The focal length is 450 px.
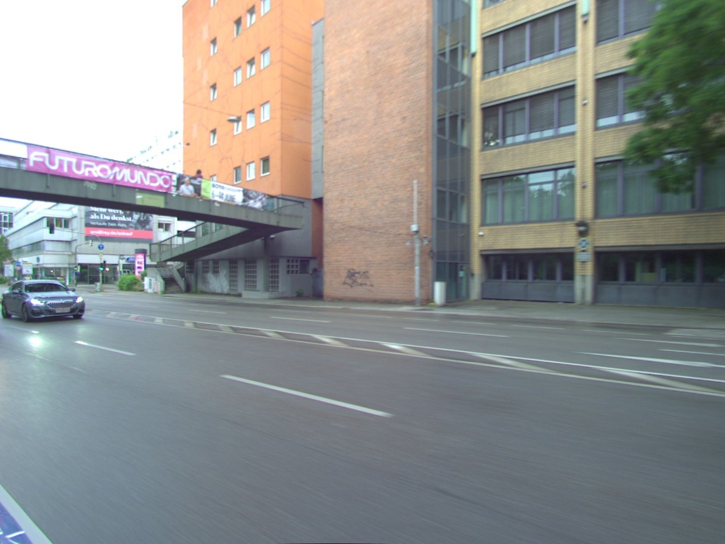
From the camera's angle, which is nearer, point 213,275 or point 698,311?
point 698,311

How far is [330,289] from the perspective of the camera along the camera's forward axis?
90.4ft

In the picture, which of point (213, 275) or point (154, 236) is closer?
point (213, 275)

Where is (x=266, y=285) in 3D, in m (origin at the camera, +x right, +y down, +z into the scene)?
(-6.95, 0.95, 32.15)

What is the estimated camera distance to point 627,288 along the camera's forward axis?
72.7 feet

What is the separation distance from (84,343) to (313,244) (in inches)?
955

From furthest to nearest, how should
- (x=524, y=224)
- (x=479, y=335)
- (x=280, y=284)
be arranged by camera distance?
(x=280, y=284), (x=524, y=224), (x=479, y=335)

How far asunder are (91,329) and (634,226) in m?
22.8

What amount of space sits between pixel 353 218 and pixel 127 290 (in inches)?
1305

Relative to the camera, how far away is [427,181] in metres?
23.3

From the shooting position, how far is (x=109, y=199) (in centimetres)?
1848

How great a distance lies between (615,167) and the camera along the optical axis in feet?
75.1

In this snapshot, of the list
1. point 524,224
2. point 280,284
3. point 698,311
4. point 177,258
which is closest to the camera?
point 698,311

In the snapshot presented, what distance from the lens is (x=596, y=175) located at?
75.8 ft

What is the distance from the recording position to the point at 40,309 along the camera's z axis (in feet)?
51.8

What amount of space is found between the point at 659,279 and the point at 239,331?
64.6ft

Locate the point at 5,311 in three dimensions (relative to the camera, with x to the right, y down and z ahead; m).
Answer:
(-13.50, 1.45, 16.34)

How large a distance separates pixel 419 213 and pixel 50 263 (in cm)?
6756

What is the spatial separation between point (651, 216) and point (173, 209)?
22.2 m

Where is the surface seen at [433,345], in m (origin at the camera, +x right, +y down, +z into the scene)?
(1.45, 1.48, 9.47)

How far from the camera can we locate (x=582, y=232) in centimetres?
2300

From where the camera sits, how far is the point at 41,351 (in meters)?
9.12
